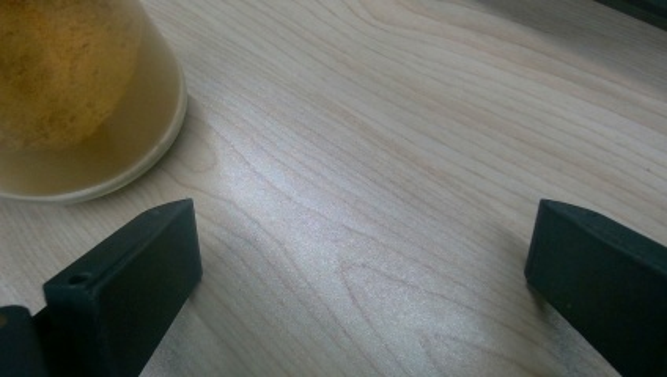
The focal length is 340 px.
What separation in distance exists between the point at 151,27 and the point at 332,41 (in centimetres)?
7.2

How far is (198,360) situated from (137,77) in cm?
8.2

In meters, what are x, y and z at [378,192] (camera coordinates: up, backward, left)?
(-0.001, -0.114, -0.015)

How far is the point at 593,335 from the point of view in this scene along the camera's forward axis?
0.223ft

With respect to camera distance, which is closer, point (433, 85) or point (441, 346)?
point (441, 346)

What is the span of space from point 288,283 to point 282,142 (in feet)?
0.167

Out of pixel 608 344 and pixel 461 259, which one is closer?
pixel 608 344

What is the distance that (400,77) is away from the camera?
0.454 ft

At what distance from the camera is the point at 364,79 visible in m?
0.138

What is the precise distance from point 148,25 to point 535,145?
136 millimetres

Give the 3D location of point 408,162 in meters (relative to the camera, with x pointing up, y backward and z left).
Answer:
(0.009, -0.120, -0.026)

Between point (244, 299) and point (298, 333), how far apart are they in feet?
0.060

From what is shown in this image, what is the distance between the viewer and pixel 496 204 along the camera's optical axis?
11.2 centimetres

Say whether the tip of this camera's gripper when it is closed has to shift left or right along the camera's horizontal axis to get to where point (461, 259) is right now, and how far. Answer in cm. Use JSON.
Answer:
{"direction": "right", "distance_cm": 3.0}

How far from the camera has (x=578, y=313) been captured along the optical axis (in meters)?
0.071

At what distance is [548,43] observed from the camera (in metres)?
0.148

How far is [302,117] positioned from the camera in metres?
0.129

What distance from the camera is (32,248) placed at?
0.106 metres

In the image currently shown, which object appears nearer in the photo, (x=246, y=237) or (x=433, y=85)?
(x=246, y=237)

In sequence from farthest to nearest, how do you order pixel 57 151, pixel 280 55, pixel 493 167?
pixel 280 55, pixel 493 167, pixel 57 151

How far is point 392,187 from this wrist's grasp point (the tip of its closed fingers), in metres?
0.013

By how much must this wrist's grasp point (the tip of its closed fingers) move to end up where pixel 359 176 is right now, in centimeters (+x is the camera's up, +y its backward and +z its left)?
(1.1, -0.5, 0.0)

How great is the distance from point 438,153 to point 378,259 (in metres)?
0.045

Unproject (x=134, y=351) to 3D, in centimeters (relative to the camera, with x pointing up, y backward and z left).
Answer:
(-2.9, -6.2, 3.6)

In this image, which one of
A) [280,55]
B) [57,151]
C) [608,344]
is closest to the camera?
[608,344]

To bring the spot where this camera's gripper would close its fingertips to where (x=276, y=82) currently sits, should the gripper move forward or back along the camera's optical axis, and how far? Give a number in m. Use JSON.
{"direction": "forward", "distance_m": 0.025}

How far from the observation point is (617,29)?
151mm
